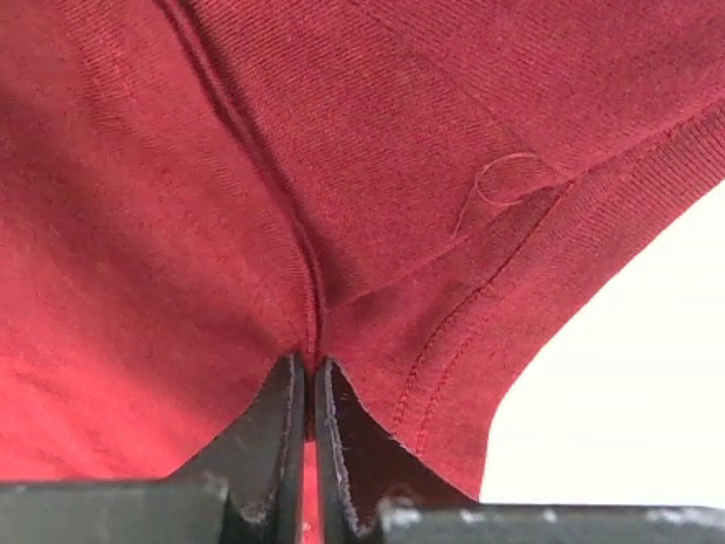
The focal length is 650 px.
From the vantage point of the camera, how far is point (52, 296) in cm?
15.8

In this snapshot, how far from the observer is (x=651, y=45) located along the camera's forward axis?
0.335 feet

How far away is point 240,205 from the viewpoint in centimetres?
12.9

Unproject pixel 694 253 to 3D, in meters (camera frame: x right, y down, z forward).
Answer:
(0.066, -0.004, 0.135)

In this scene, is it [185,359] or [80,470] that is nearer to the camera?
[185,359]

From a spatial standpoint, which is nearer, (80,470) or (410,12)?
(410,12)

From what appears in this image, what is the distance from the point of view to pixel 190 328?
15.7 cm

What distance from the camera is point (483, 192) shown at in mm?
121

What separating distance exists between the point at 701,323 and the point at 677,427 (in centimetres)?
3.6

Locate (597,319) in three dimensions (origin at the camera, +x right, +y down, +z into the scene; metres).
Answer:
(0.052, 0.011, 0.148)

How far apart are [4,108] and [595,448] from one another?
164 millimetres

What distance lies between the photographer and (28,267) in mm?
153

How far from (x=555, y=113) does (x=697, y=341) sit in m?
0.071

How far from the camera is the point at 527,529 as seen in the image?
1.29 inches

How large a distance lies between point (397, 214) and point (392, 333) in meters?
0.035

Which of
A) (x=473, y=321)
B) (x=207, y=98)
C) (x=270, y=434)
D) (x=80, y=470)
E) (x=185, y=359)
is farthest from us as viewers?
(x=80, y=470)

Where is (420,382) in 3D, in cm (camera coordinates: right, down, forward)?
(1.4, 2.7, 15.8)

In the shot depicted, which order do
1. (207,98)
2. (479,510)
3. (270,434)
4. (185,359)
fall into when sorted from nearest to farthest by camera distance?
(479,510)
(270,434)
(207,98)
(185,359)

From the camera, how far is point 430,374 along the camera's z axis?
156 millimetres

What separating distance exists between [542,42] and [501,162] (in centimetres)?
2.1

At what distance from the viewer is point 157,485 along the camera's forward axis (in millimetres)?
34

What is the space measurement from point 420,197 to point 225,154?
0.123 feet

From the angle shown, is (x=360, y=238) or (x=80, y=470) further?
(x=80, y=470)
